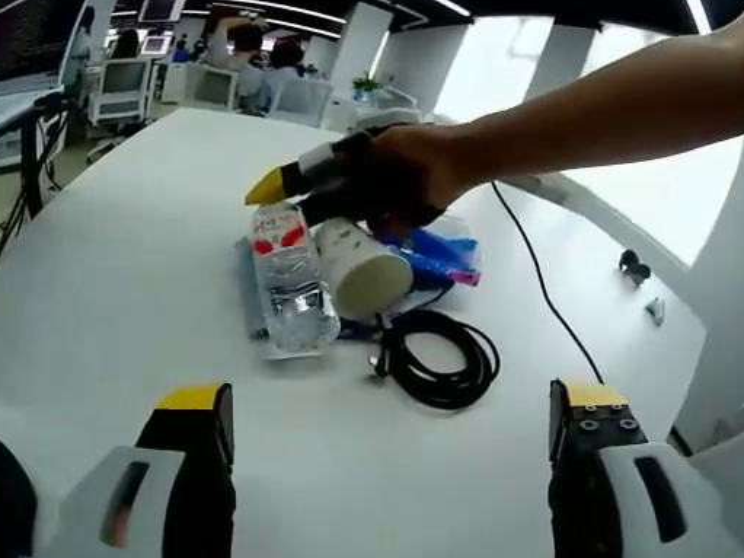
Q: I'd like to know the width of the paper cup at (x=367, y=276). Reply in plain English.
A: To grasp the paper cup at (x=367, y=276), the gripper must open about 5.6 cm.
